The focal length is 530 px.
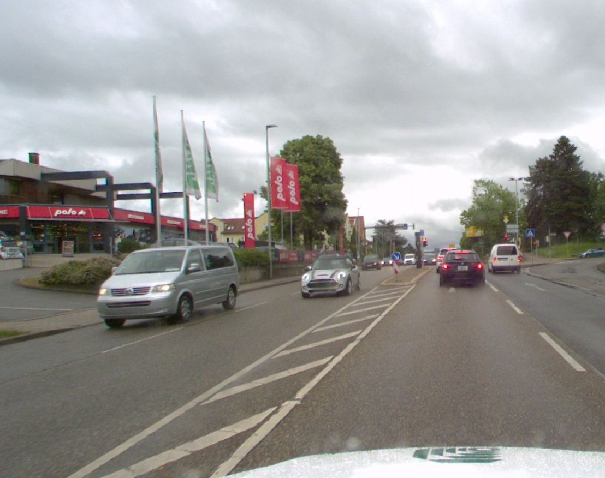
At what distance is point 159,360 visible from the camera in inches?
360

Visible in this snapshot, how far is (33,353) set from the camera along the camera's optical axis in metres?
11.5

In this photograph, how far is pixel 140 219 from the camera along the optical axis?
183ft

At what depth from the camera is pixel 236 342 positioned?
10128 millimetres

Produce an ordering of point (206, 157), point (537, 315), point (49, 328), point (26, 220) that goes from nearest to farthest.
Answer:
1. point (537, 315)
2. point (49, 328)
3. point (206, 157)
4. point (26, 220)

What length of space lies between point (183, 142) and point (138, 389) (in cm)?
2351

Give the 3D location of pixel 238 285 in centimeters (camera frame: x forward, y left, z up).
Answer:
(1781, 173, -146)

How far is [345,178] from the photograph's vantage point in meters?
73.9

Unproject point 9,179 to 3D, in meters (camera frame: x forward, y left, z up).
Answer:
(50.23, 21.86, 4.60)

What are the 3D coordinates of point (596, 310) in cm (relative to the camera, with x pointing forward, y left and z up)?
(1128, -697, -169)

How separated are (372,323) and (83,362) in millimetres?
4910

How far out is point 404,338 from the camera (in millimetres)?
9089

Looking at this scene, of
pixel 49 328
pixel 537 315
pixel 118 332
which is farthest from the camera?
pixel 49 328

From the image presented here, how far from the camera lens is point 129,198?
219 ft

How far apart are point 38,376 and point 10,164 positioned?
45435 millimetres

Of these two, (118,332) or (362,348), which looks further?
(118,332)

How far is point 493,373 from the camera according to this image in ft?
19.7

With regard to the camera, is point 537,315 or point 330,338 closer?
point 330,338

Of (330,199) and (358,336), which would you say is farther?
(330,199)

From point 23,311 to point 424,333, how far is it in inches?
579

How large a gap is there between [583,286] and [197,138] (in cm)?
2177

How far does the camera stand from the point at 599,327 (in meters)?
8.76

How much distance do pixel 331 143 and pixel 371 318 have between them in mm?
65242
